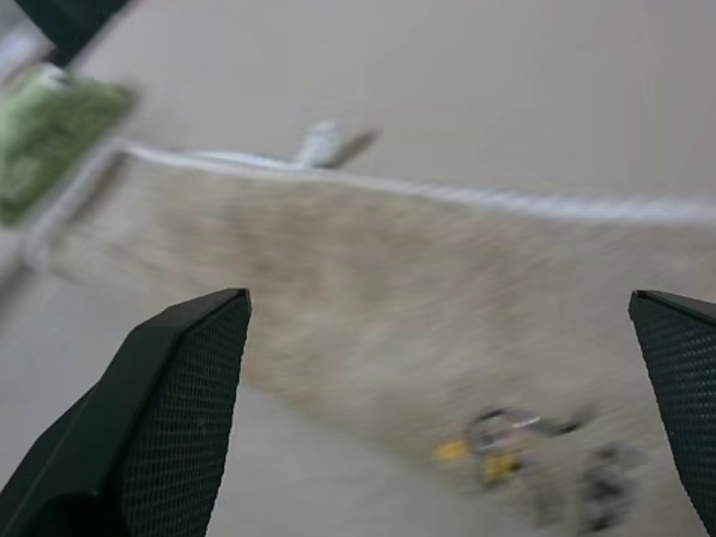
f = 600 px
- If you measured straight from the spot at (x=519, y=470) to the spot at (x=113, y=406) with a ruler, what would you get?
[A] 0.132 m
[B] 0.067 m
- [A] 0.132 m
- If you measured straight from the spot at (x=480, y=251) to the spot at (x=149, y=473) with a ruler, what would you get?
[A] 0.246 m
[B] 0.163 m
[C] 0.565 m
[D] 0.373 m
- [B] 0.163 m
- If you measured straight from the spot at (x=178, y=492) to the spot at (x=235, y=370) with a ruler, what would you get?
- 0.028 m.
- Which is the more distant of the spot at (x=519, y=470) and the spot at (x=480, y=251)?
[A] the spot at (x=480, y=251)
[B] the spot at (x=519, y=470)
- [A] the spot at (x=480, y=251)
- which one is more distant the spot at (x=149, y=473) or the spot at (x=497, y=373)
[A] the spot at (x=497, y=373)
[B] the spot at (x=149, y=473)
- [A] the spot at (x=497, y=373)
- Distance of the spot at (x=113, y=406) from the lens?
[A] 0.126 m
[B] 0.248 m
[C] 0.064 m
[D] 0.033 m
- [C] 0.064 m
